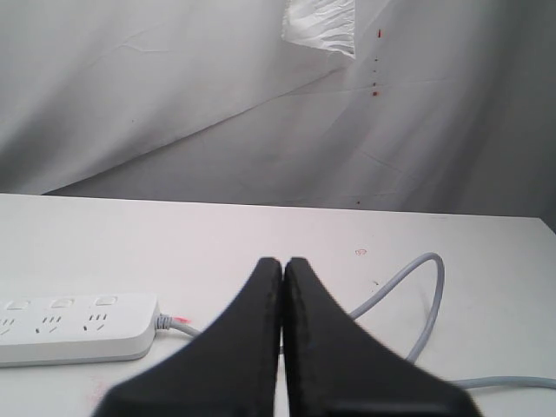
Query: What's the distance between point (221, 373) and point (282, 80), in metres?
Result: 0.846 m
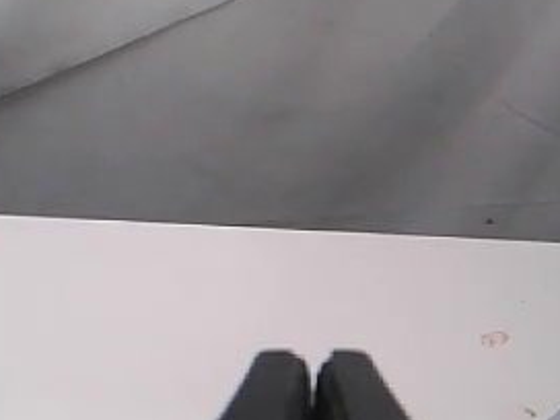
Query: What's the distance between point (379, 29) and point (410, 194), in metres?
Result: 0.160 m
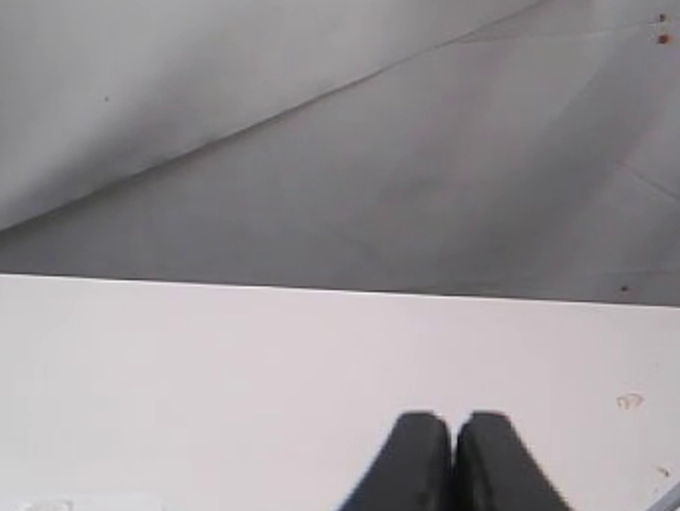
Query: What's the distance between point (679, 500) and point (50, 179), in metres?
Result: 0.757 m
